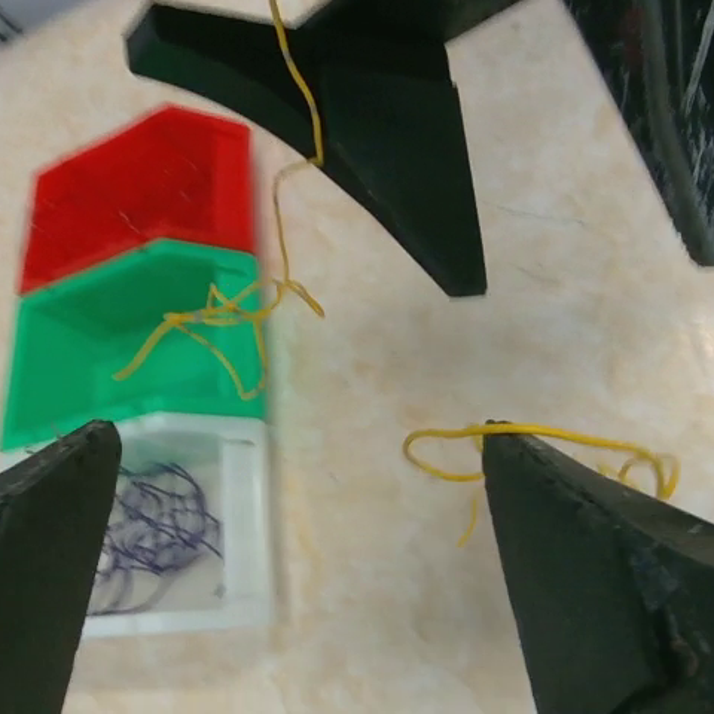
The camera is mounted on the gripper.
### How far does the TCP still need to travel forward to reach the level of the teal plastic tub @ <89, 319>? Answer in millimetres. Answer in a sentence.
Along the gripper's pointing direction, the teal plastic tub @ <89, 319> lies ahead of the fingertips by 262 millimetres.

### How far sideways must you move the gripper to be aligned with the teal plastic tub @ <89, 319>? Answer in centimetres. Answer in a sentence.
The side offset from the fingertips to the teal plastic tub @ <89, 319> works out to 16.2 centimetres left.

